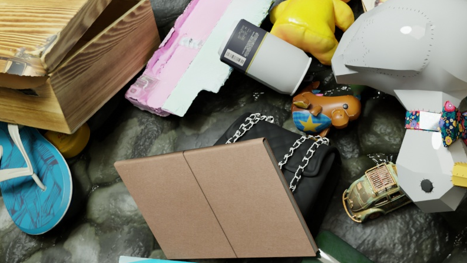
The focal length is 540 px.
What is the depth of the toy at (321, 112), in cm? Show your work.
Edges: (291, 108), (361, 108)
Real size ≈ 9.1 cm
Size in the image = 361 - 291 = 70 px
Distance = focal length · real size / size in the image = 540 · 9.1 / 70 = 70.2 cm
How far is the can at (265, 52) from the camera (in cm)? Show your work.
Edges: (226, 37), (303, 79)
Real size ≈ 11.6 cm
Size in the image = √((303 - 226)² + (79 - 37)²) = 88 px
Distance = focal length · real size / size in the image = 540 · 11.6 / 88 = 71.2 cm
